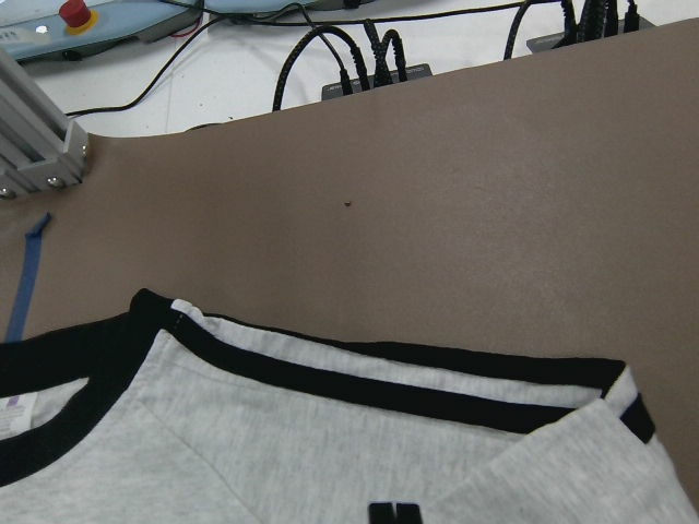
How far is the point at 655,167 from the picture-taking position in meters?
0.246

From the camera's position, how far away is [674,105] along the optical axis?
0.262 m

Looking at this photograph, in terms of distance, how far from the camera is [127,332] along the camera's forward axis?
0.816 ft

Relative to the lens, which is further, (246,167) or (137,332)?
(246,167)

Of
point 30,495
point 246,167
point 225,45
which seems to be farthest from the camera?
point 225,45

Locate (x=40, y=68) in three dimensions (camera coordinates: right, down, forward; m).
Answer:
(-0.342, -0.212, 0.555)

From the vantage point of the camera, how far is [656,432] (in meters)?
0.192

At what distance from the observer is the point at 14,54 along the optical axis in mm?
533

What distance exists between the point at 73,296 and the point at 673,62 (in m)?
0.349

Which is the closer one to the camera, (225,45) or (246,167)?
(246,167)

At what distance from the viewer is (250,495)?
0.670 feet

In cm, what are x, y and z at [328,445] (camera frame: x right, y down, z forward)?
(-0.9, 7.7, 20.9)

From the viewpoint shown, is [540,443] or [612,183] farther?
[612,183]

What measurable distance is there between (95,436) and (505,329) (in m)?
0.191

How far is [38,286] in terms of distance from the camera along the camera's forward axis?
27.8 centimetres

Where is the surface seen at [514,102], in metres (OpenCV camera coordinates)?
(0.091, -0.088, 0.281)

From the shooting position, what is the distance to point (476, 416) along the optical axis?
201 millimetres

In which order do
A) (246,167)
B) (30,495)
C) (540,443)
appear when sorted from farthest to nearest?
1. (246,167)
2. (30,495)
3. (540,443)

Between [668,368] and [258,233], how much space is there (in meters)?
0.198

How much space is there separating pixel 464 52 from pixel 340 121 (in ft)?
0.673

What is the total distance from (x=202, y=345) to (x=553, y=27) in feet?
1.279

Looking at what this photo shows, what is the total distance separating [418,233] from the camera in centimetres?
25.2

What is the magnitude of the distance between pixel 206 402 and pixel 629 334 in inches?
7.29
